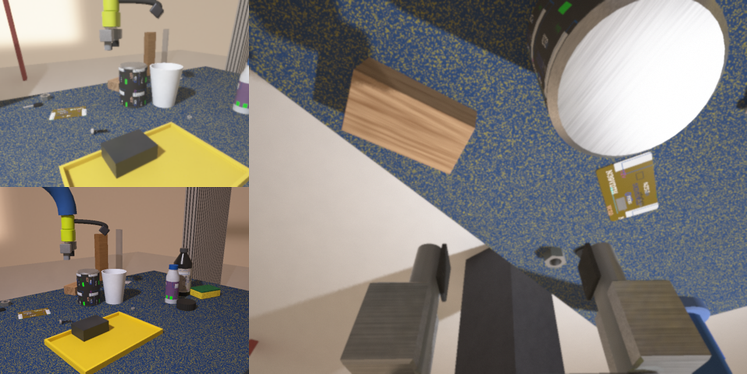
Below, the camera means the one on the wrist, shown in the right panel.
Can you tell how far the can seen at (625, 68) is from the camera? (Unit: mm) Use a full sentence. The distance from the camera to the can seen at (625, 68) is 110 millimeters.
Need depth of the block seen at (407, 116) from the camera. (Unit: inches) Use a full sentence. Looking through the camera, the block seen at (407, 116) is about 8.2 inches away.
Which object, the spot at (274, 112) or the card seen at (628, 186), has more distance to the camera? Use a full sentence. In terms of distance to the camera, between the spot at (274, 112) and the card seen at (628, 186) the larger belongs to the spot at (274, 112).
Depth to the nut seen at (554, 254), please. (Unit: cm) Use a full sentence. From where the picture was taken, the nut seen at (554, 254) is about 35.3 centimeters away.
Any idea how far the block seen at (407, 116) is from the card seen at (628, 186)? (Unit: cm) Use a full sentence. The vector from the block seen at (407, 116) to the card seen at (628, 186) has a length of 23.3 centimeters.
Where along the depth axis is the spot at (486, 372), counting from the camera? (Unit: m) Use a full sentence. From the viewpoint of this photo, the spot at (486, 372) is 0.970 meters away.
